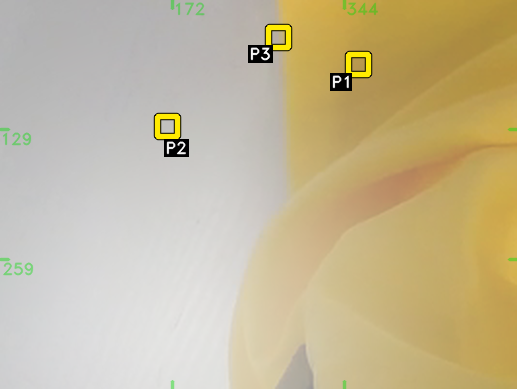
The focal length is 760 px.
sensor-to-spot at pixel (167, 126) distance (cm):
26.3
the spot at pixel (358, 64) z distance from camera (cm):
24.8
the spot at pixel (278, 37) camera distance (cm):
25.9
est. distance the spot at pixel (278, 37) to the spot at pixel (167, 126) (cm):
4.8
